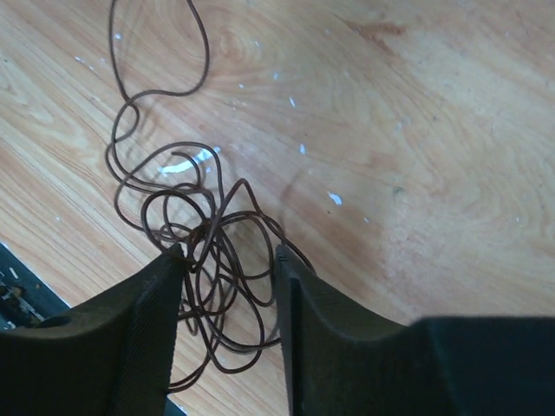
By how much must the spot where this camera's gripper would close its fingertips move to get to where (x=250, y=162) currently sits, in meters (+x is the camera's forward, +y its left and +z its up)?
(0.024, -0.006, 0.040)

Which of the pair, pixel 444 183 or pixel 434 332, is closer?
pixel 434 332

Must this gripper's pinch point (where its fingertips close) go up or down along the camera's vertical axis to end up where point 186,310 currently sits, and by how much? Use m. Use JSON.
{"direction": "down", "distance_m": 0.033}

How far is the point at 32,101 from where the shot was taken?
19.3 cm

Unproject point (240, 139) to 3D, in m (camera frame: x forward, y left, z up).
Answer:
(0.172, 0.017, 0.032)

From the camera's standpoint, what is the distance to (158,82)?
177mm

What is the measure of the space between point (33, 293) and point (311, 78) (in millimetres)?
209

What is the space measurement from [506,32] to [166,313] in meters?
0.159

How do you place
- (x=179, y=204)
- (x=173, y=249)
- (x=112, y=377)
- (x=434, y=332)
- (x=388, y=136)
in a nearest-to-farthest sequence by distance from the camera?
1. (x=434, y=332)
2. (x=112, y=377)
3. (x=173, y=249)
4. (x=388, y=136)
5. (x=179, y=204)

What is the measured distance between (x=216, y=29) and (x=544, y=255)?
0.166m

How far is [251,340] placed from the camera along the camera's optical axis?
7.12 inches

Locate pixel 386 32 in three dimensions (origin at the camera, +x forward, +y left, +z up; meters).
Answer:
(0.156, -0.044, 0.072)

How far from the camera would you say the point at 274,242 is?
0.570 feet

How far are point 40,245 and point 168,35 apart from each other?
0.136 m

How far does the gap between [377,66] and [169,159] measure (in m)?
0.103

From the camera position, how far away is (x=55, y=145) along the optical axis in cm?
19.3

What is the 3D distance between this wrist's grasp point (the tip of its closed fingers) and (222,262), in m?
0.032

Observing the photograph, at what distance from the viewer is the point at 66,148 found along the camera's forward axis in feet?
0.628

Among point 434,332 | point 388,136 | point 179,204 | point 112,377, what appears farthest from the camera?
point 179,204

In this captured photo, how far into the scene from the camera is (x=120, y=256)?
0.191 metres

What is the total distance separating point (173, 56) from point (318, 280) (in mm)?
130

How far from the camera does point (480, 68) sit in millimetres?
151

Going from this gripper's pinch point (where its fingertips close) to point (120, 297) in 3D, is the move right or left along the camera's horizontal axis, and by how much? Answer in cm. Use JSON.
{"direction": "left", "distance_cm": 2.0}

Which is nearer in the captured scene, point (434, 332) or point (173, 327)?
point (434, 332)

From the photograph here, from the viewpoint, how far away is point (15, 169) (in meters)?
0.200

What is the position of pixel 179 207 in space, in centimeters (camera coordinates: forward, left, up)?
(18.2, 4.9, 0.0)
